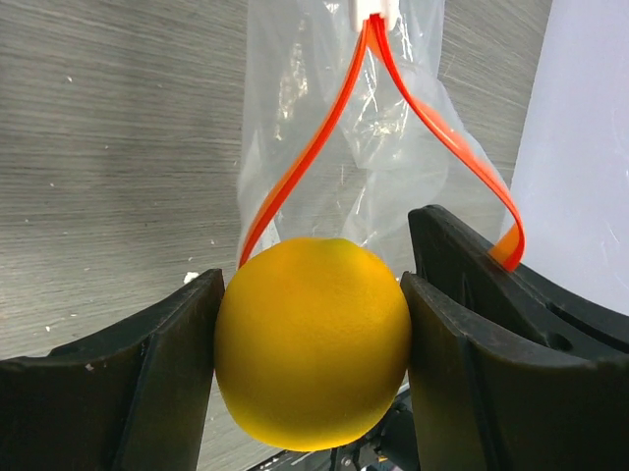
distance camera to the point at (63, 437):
5.8 centimetres.
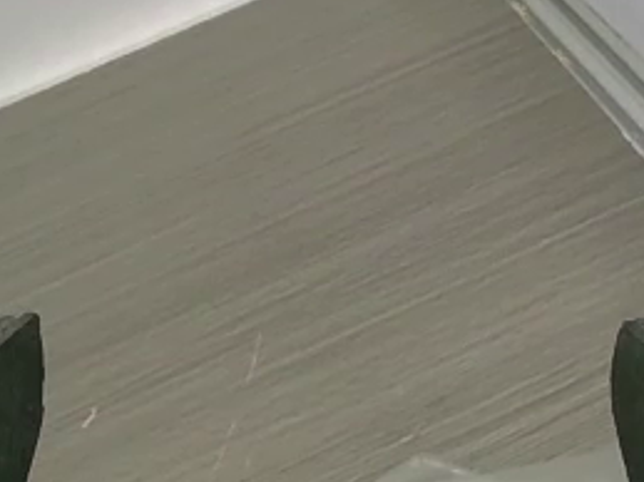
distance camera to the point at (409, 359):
48.4 centimetres.
